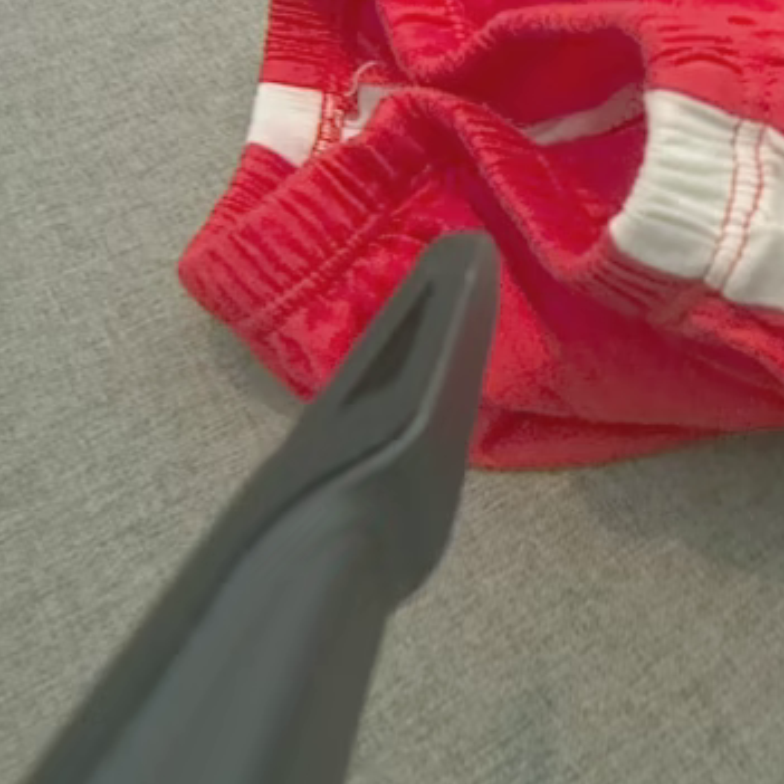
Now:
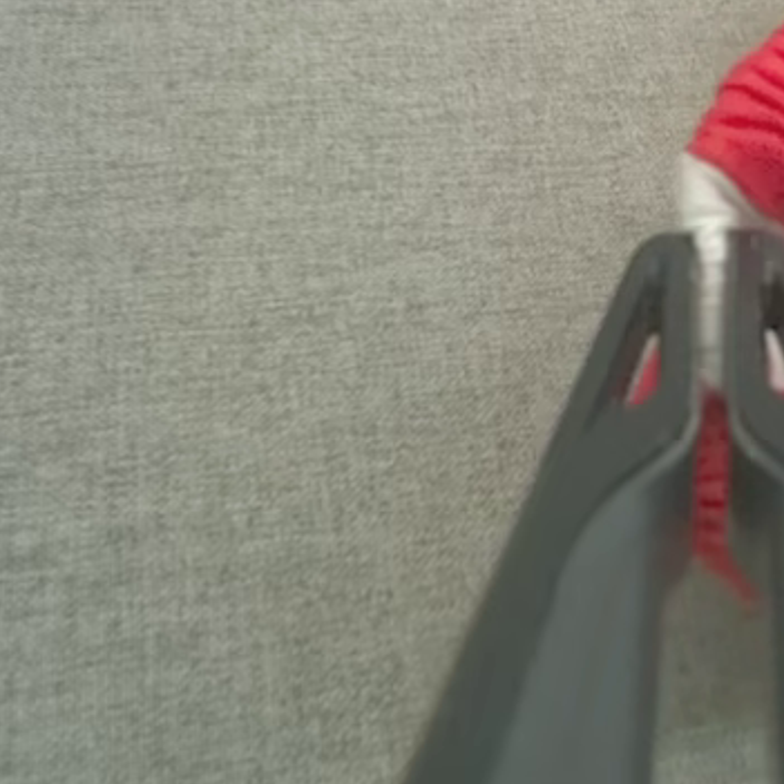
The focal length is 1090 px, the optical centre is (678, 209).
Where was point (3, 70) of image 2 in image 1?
out of view
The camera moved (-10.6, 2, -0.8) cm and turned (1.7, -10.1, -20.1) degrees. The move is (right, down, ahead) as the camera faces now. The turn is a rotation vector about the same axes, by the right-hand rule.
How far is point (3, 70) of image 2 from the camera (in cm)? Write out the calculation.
In image 1: out of view, so can't triangulate
Depth by eye ~ 18.6 cm
